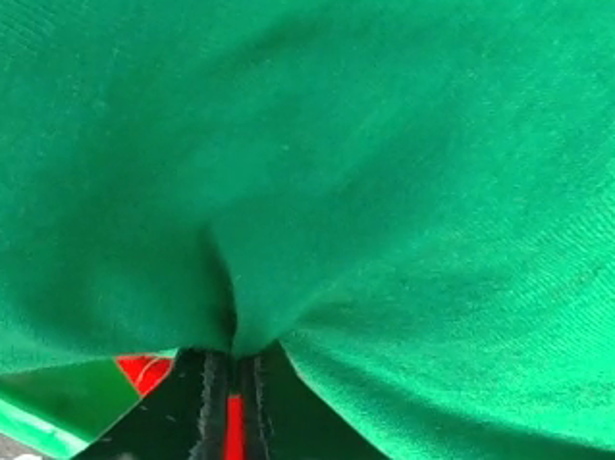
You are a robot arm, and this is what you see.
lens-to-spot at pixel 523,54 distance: 4.2 inches.
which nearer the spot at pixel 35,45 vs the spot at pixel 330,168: The spot at pixel 35,45.
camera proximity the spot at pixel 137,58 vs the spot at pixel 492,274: The spot at pixel 137,58.
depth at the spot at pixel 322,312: 5.1 inches.
